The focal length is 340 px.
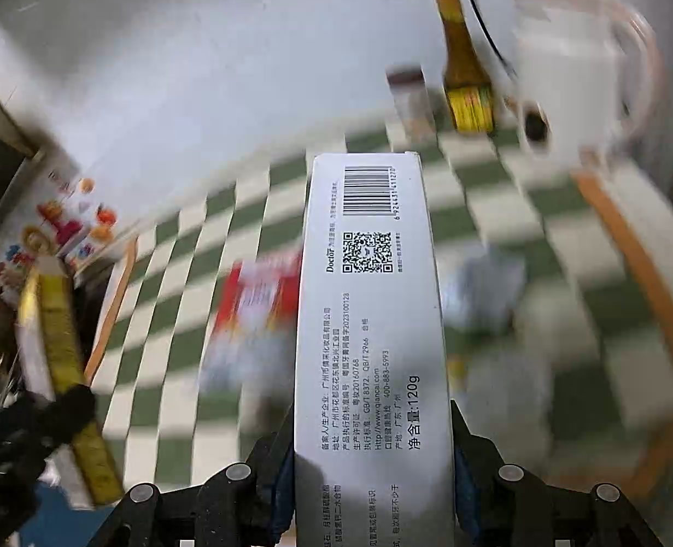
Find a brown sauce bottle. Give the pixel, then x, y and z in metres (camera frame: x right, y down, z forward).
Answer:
(464, 77), at (0.157, -0.267, 0.370)

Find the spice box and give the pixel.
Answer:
(57, 345)

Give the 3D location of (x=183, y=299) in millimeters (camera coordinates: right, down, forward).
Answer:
(-210, 30, 428)

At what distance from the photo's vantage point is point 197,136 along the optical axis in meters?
0.545

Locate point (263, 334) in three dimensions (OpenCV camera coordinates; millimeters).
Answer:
(-74, 59, 332)

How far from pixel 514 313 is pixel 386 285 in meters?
0.191

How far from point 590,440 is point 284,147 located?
58.5cm

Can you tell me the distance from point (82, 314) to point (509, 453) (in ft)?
2.471

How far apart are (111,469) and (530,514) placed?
47.3 cm

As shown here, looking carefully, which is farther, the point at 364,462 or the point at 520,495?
the point at 364,462

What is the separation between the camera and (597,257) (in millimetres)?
240

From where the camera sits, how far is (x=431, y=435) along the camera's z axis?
82 mm

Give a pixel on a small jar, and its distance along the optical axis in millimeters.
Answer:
[409,99], 432 millimeters

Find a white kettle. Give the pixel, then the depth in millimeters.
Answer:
(568, 82), 258 millimeters

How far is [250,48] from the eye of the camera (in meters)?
0.430

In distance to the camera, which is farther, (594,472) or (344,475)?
(594,472)

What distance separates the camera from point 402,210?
11.9cm

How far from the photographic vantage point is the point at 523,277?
26.0 centimetres

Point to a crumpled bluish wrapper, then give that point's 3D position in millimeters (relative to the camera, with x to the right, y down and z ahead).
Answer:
[486,290], at (127, 12, 267)

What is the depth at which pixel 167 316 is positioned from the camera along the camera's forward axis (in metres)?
0.424

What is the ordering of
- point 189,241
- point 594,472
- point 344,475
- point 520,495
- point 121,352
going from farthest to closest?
point 189,241
point 121,352
point 594,472
point 344,475
point 520,495

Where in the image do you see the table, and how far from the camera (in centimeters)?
(644,257), 21.8 centimeters

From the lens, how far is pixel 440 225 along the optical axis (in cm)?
32.9
